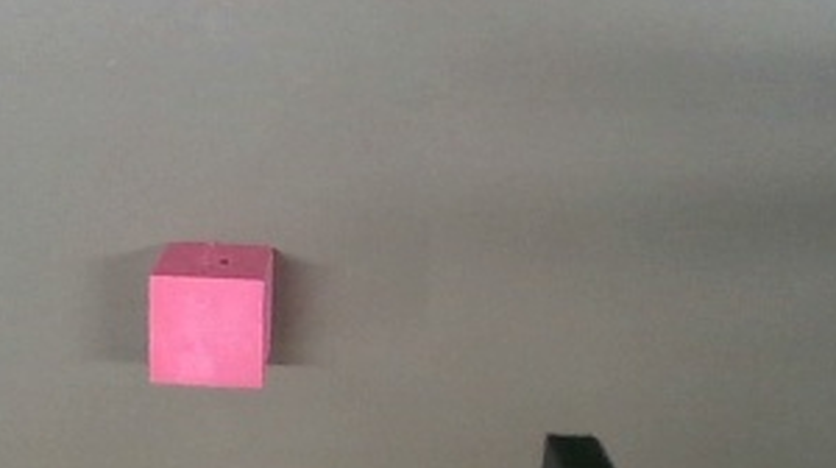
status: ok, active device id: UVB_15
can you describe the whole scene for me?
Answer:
a bright pink cube sits on a plain grey surface, over on the left side, with soft shadows on both sides of it. a small black piece, probably a gripper tip, pokes in at the bottom edge. the rest of the surface is empty.
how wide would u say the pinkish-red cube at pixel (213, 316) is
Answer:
approx. 6.3 cm
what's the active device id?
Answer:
UVB_15
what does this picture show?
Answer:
it shows a pink block on a plain grey surface, with a bit of something black at the bottom edge.
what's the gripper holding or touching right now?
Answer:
nothing that i can see
